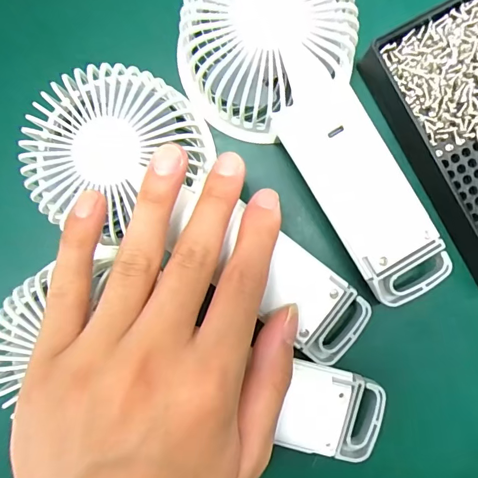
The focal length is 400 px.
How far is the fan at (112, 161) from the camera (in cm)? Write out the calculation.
Edge pixels: (21, 127), (371, 314)
Actual size ≈ 19.1 cm
Size in the image = √((371 - 21)² + (314 - 127)²) = 397 px
Depth = focal length · actual size / size in the image = 400 · 19.1 / 397 = 19.2 cm
